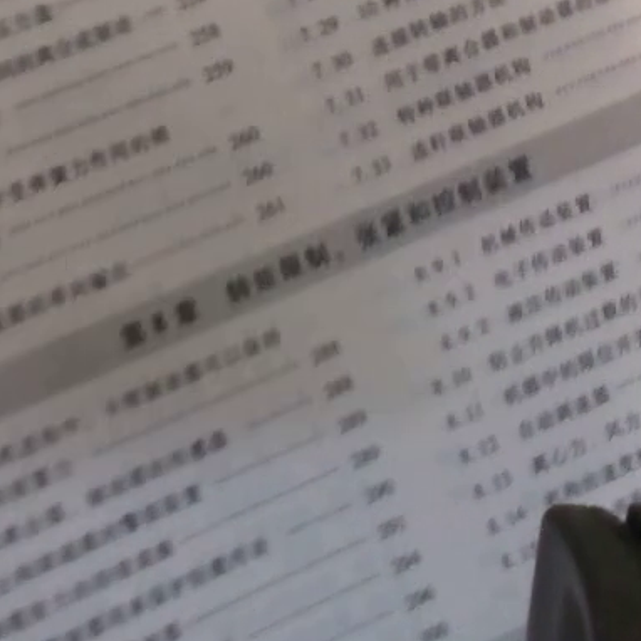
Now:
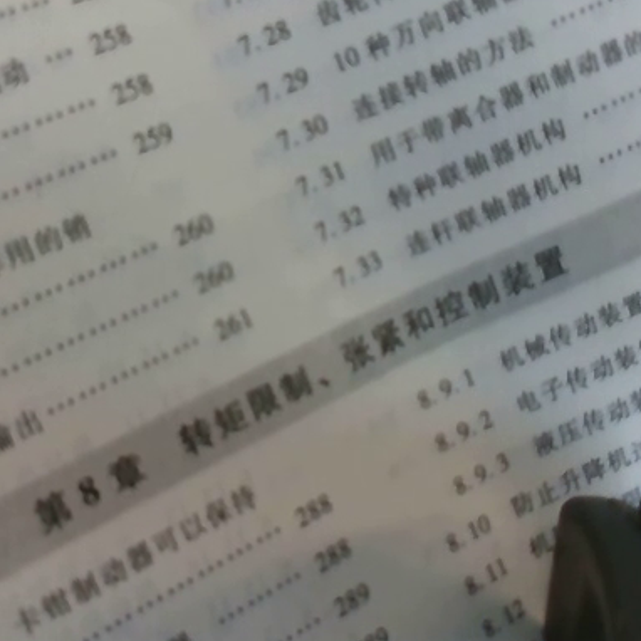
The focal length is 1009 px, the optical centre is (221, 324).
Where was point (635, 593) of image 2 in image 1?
on the gripper
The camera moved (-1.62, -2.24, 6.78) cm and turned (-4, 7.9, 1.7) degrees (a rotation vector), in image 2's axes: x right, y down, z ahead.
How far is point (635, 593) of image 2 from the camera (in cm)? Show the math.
In image 1: it moves with the camera, so can't triangulate
Depth by eye ≈ 8.9 cm
